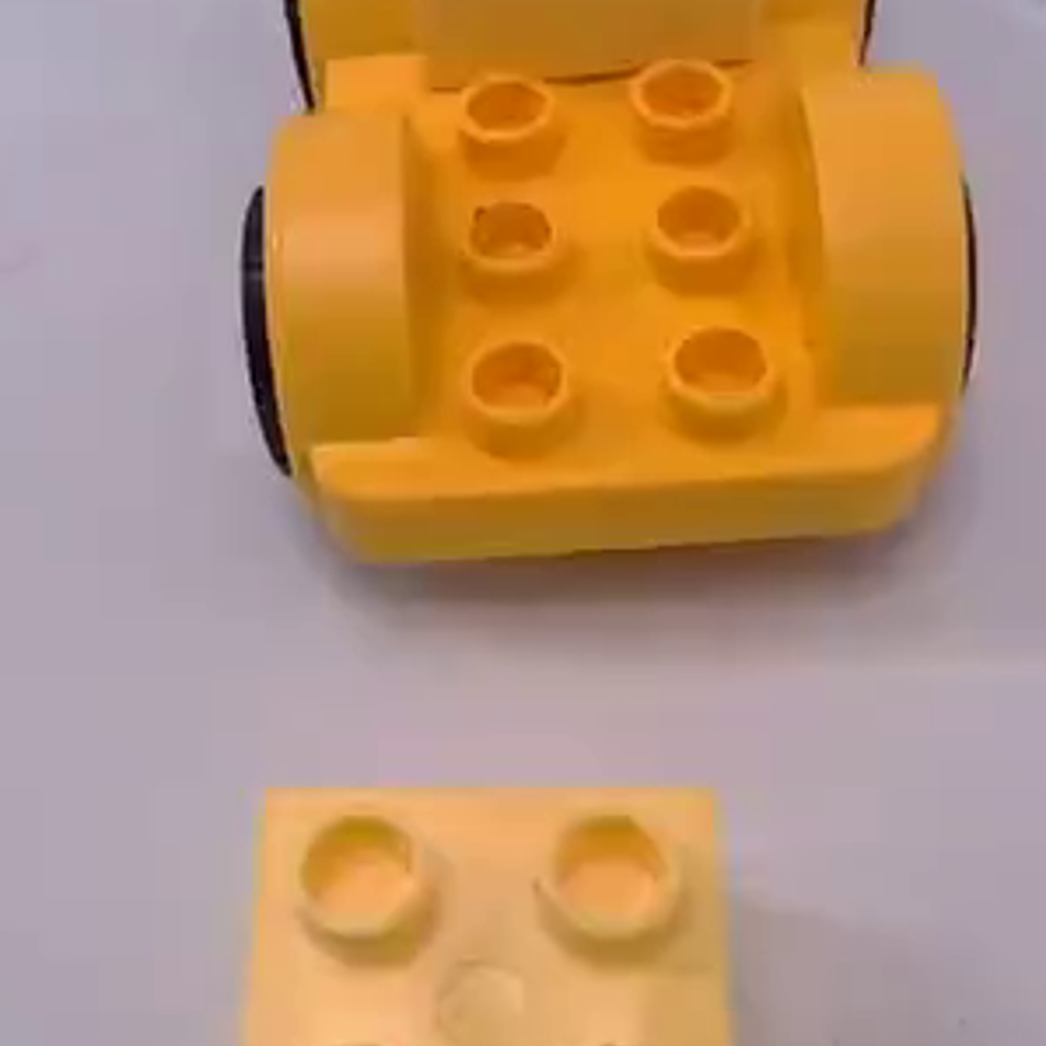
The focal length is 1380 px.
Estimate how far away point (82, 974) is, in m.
0.115
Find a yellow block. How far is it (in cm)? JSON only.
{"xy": [655, 306], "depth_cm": 11.6}
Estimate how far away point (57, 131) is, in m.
0.165
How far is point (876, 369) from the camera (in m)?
0.108
